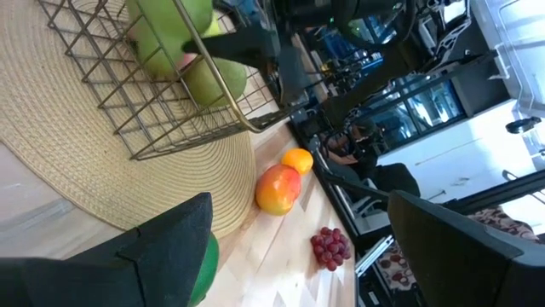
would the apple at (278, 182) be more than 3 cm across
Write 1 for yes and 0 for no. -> 1
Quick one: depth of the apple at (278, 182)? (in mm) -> ~401 mm.
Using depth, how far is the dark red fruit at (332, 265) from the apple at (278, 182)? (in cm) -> ~22.7 cm.
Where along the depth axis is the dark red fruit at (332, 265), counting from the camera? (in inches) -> ~20.3 in.
